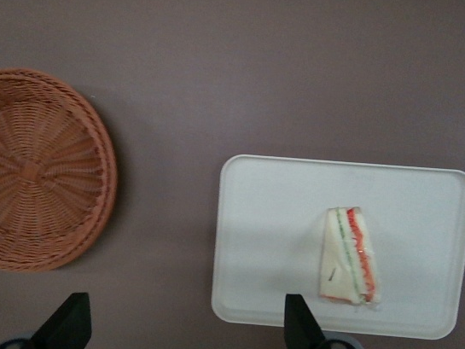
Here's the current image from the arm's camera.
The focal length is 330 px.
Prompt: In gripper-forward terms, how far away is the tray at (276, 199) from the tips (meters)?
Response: Around 0.346m.

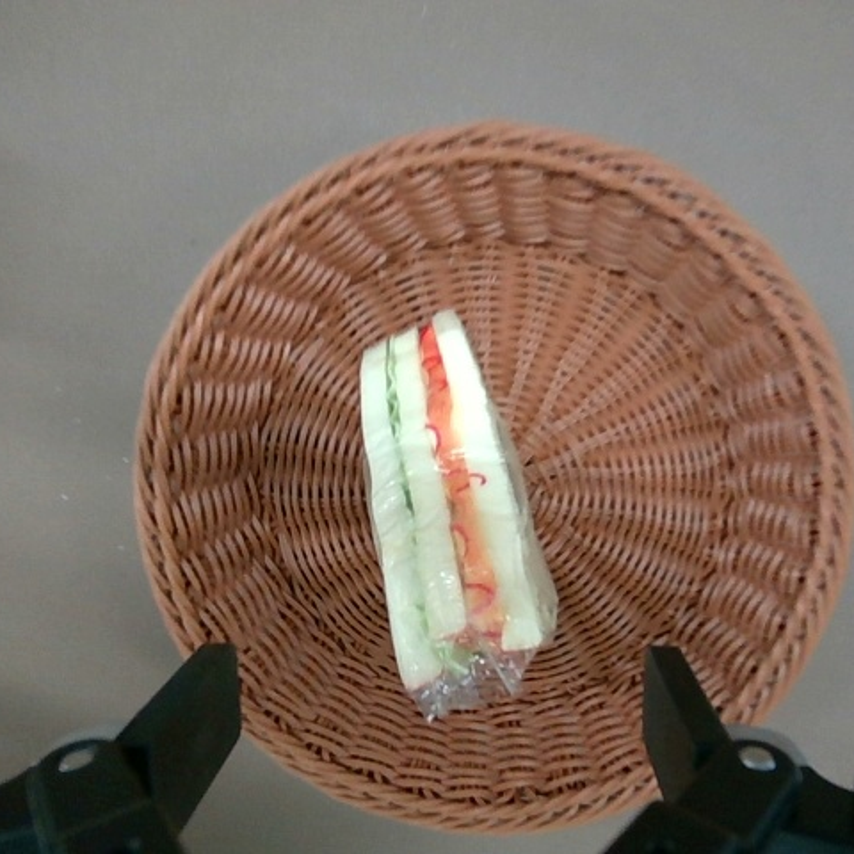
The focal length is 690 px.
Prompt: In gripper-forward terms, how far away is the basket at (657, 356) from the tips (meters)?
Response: Around 0.159m.

